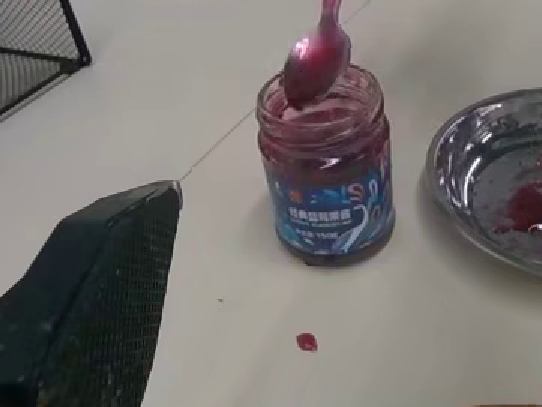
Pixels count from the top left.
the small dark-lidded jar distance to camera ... Not in view
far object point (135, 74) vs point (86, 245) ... Point (135, 74)
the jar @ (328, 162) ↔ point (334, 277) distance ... 6.3 cm
